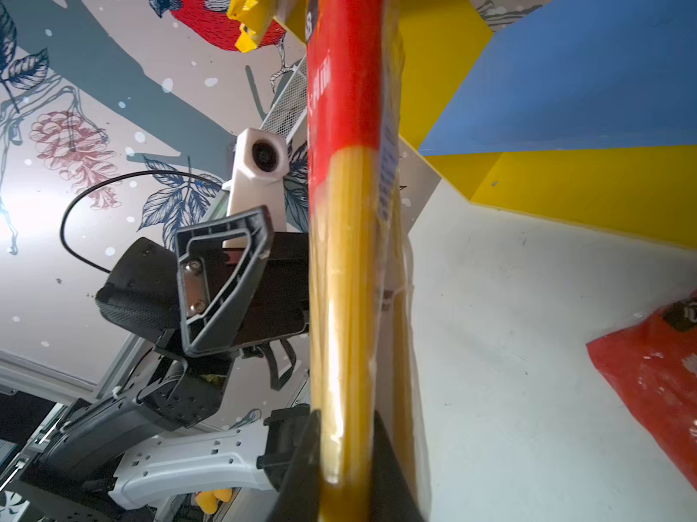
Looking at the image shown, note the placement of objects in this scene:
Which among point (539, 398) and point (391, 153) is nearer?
point (391, 153)

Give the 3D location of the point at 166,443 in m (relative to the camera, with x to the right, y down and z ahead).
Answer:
(-0.234, 0.220, 0.377)

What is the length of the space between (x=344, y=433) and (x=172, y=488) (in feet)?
1.365

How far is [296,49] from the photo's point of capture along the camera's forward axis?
58.2 centimetres

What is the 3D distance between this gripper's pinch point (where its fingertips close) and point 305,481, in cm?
3.1

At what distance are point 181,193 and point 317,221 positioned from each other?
600 millimetres

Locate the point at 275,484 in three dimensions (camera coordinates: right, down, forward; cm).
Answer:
(-8.4, 24.0, 33.9)

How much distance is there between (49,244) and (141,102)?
293 mm

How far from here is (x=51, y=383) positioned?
21.47 inches

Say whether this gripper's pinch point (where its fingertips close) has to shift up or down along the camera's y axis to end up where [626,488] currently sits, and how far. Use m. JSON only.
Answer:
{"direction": "down", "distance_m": 0.107}

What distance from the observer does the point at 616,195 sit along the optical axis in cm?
32.0

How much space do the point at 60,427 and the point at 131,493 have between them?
0.108m

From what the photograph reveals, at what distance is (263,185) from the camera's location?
8.58 inches

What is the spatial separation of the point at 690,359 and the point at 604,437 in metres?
0.088

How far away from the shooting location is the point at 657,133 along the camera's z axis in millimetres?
183

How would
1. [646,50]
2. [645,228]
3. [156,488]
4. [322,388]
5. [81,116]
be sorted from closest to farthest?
[322,388], [646,50], [645,228], [156,488], [81,116]

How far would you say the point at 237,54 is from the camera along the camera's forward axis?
0.556 meters

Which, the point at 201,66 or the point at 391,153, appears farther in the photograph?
the point at 201,66

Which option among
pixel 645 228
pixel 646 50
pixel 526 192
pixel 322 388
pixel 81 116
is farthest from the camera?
pixel 81 116

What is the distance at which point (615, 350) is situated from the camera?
236 millimetres

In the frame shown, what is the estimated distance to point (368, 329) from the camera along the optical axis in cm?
7.3

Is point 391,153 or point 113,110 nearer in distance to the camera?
point 391,153

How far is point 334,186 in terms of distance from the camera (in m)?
0.073

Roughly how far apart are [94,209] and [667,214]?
809 millimetres

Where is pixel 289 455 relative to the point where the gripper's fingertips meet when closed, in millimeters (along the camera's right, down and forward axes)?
(-67, 166, 254)

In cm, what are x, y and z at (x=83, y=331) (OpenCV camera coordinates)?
(-51.5, 12.8, 56.5)

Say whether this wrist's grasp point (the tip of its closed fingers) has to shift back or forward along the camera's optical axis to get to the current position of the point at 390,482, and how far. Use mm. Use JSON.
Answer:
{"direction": "back", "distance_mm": 30}
